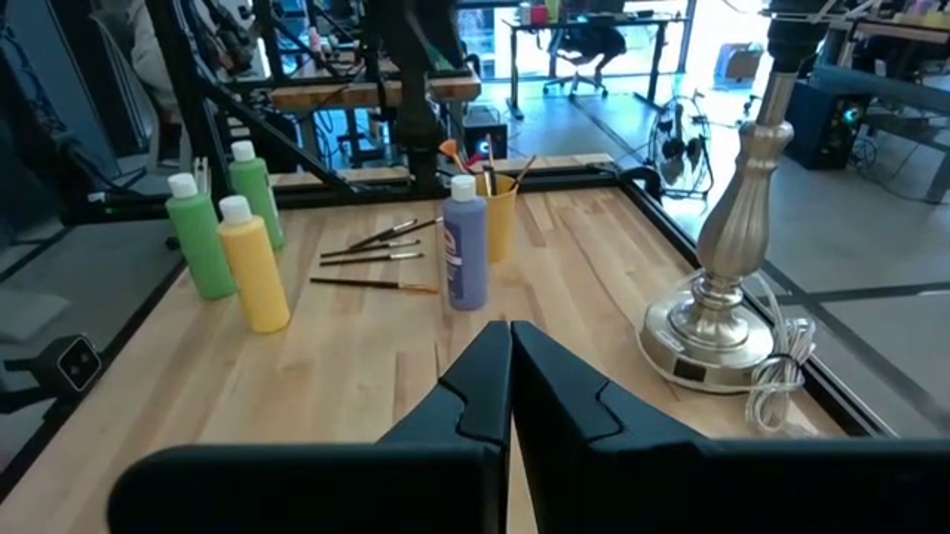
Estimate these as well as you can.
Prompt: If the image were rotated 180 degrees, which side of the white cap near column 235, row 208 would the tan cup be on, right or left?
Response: left

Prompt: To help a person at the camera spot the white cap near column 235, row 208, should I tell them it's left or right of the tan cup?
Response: left

